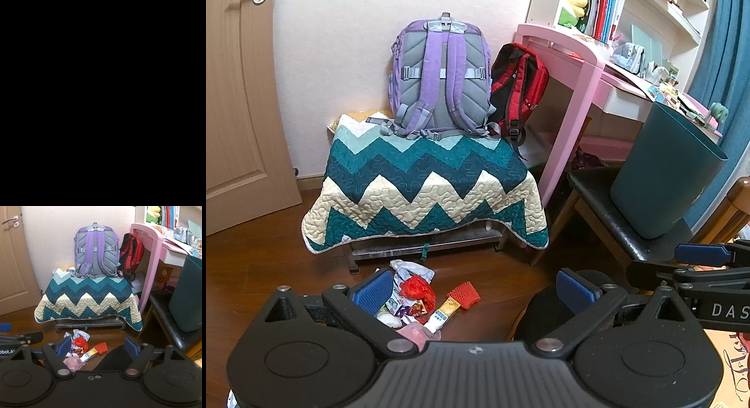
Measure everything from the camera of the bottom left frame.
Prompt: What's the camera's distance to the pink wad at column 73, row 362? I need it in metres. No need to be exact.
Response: I'd say 0.68 metres.

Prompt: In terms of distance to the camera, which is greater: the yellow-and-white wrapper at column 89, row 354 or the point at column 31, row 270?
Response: The point at column 31, row 270 is further.

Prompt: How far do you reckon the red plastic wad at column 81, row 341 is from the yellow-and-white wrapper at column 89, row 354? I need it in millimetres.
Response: It's about 113 millimetres.

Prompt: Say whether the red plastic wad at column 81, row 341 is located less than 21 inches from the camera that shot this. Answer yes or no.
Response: No

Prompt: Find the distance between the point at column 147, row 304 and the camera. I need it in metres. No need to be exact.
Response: Looks like 0.76 metres.

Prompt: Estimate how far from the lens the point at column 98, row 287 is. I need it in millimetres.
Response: Roughly 748 millimetres from the viewpoint.

